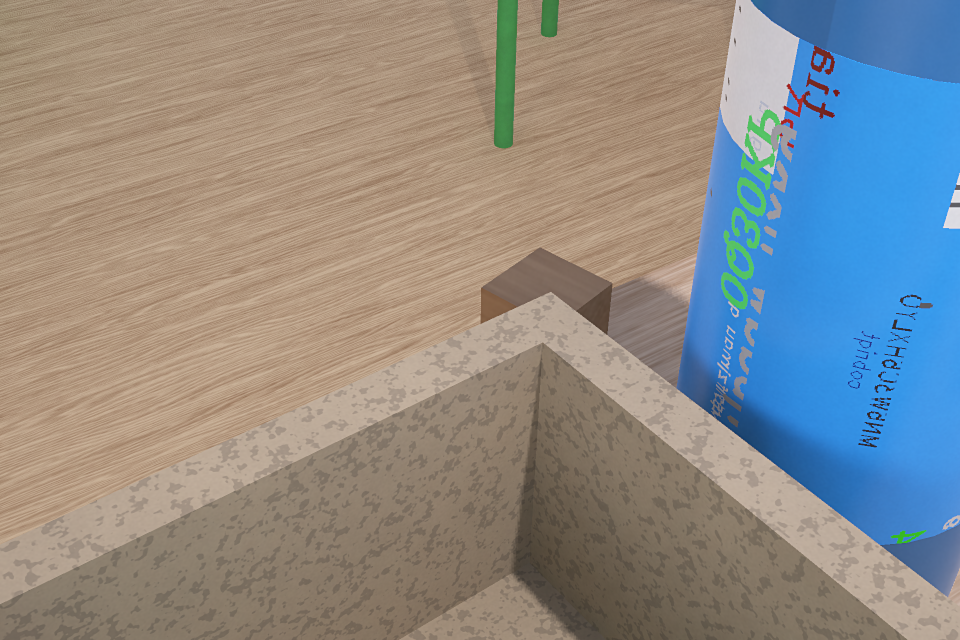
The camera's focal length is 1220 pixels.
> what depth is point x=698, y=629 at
0.254 m
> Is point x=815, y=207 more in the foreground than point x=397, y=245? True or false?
True
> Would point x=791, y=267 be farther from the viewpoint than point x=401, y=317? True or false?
False
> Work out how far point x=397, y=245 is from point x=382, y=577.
1.325 m
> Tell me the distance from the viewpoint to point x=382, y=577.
0.270 m
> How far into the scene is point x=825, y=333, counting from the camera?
0.234 m
